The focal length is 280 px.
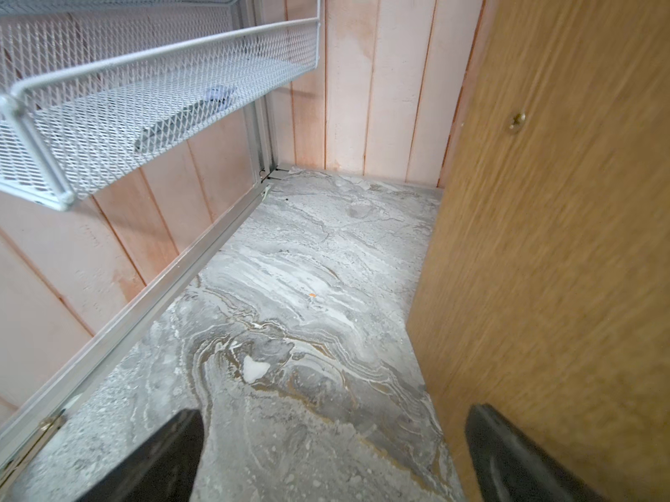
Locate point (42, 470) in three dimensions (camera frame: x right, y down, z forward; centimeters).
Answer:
(-17.2, 12.2, 16.2)

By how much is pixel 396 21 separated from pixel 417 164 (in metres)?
0.17

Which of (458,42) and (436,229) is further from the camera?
(458,42)

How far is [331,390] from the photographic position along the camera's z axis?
198 mm

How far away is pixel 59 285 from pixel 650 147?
0.36 metres

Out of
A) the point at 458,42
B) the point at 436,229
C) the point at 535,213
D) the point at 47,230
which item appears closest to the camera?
the point at 535,213

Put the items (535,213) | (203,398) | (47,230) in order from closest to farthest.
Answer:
1. (535,213)
2. (203,398)
3. (47,230)

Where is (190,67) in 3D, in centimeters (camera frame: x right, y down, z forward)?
(-8.9, -10.5, 17.6)

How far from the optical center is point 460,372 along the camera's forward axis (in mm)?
150

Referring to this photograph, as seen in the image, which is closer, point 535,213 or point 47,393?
point 535,213

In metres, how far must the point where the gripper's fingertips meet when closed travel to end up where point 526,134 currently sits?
0.11

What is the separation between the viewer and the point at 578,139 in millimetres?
81

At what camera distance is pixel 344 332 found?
0.758 feet

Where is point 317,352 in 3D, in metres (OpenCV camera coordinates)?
(-0.014, 0.074, 0.218)

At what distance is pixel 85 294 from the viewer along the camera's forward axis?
0.865 feet

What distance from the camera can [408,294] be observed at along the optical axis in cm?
26.0

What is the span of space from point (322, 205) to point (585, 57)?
30.3cm

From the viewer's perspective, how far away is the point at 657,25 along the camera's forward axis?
6.2cm

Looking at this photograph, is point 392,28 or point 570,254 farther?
point 392,28

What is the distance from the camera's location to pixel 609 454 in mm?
75

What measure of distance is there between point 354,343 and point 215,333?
4.50 inches

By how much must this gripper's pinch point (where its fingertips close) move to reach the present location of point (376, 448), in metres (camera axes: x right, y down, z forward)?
(0.025, 0.062, 0.078)

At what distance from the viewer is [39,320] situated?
232 mm

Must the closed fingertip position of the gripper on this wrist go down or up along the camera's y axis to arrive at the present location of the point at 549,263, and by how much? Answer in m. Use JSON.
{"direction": "up", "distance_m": 0.049}

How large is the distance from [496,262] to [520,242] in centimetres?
1.5

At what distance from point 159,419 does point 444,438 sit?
18.4 centimetres

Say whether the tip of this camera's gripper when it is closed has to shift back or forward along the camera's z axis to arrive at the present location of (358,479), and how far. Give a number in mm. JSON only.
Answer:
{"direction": "forward", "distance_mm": 67}
